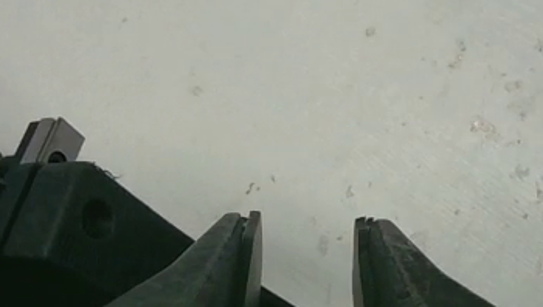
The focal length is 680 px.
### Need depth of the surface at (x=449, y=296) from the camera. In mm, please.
I'd say 94 mm.

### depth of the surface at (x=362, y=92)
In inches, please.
That's 17.2 in.

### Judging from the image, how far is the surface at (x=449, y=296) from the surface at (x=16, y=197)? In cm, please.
8.5 cm or so.

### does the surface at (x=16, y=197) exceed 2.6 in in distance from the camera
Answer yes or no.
yes

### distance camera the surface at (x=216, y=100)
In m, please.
Approximately 0.469 m.

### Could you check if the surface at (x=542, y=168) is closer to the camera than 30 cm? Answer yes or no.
no

